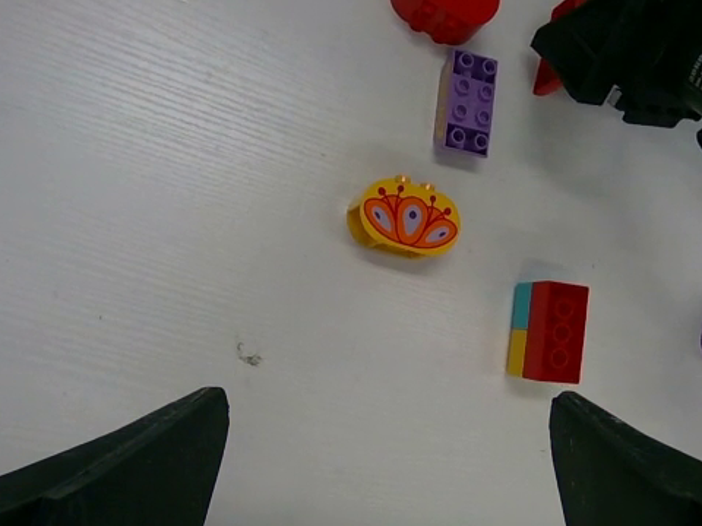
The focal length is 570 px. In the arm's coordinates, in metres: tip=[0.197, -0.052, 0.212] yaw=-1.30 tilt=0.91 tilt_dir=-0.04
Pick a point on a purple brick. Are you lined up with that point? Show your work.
Purple brick: pixel (467, 79)
Spot straight below the gripper: (272, 354)
Error right in the image ≈ 0.114 m
Error up in the image ≈ 0.169 m
Image right, in the arm's axes = (cos(yaw), sin(yaw)) = (cos(-1.30), sin(-1.30)) = (0.267, -0.964)
Image up, in the arm's axes = (-sin(yaw), cos(yaw)) = (0.964, 0.267)
Move = error right × image right + error up × image up = 0.114 × (0.267, -0.964) + 0.169 × (0.964, 0.267) = (0.193, -0.065) m
Target = tip + move = (0.197, -0.052) + (0.193, -0.065) = (0.390, -0.117) m
Length of the move = √(0.193² + (-0.065)²) = 0.204 m
Lined up (within 0.02 m)? 0.204 ≥ 0.02, so no
